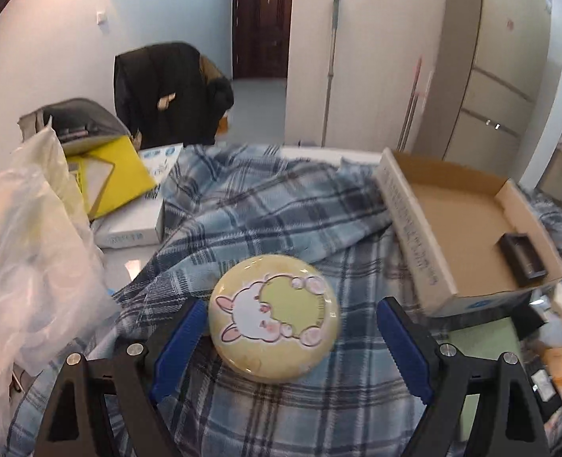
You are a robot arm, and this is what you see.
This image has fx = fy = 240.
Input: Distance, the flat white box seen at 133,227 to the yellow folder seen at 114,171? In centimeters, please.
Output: 9.8 cm.
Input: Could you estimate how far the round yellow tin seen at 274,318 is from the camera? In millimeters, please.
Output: 112 mm.
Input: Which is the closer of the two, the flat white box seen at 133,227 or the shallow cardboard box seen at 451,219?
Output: The flat white box.
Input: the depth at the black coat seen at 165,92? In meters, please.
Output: 0.993 m.
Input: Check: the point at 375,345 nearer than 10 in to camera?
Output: Yep.
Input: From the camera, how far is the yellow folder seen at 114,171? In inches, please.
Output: 9.2 in.
